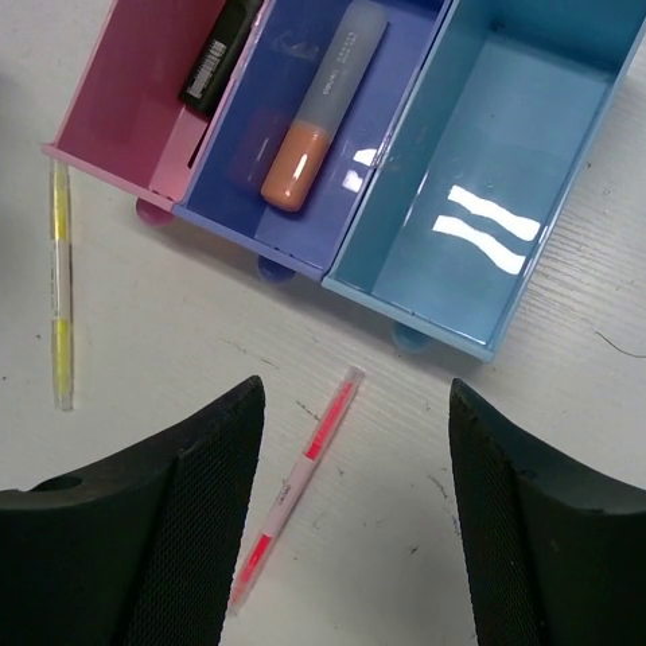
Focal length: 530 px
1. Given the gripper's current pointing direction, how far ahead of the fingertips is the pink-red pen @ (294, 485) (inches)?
Looks like 1.4 in.
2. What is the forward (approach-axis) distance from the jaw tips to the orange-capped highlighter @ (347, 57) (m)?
Approx. 0.203 m.
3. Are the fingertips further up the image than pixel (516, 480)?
Yes.
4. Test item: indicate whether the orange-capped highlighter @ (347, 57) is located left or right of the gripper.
The answer is left.
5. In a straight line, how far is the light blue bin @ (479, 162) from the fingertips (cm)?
17.3 cm, roughly.
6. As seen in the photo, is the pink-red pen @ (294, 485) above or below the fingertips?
In the photo, the pink-red pen @ (294, 485) is below the fingertips.
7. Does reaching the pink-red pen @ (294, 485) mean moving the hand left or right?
For the pink-red pen @ (294, 485), it's left.
